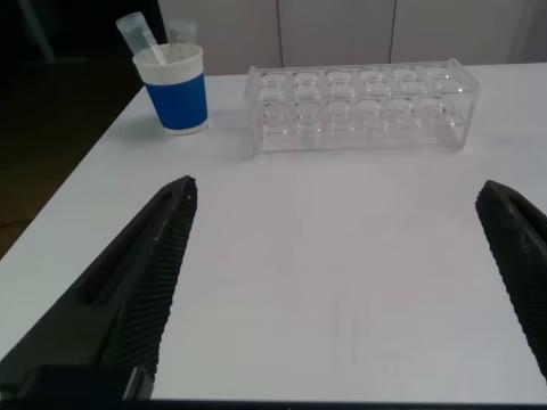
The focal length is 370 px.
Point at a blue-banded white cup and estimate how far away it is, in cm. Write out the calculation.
Pixel: (173, 80)
Endpoints: (167, 44), (174, 134)
Span in pixels = sqrt((174 - 167)^2 + (134 - 44)^2) = 90 px
True span: about 10.6 cm
Depth = focal length * true span / span in pixels = 370 * 10.6 / 90 = 43.6 cm
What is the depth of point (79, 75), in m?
2.717
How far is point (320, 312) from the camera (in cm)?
26.2
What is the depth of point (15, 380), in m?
0.059
